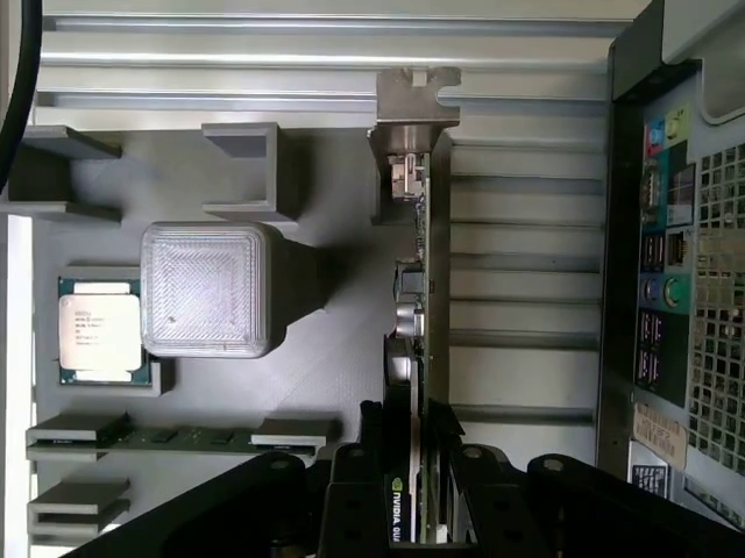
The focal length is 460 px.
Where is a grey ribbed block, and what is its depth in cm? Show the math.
Pixel: (210, 291)
Edge pixels: (230, 222), (230, 357)
Size in pixels = 357 - 222 = 135 px
Real size ≈ 2.8 cm
Distance = focal length × real size / size in pixels = 460 × 2.8 / 135 = 9.5 cm
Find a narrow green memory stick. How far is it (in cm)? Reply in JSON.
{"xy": [175, 440], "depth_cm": 22.5}
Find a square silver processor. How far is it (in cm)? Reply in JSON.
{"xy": [101, 331], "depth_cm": 22.8}
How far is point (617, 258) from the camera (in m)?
0.213
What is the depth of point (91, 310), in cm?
22.8
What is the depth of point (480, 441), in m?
0.234
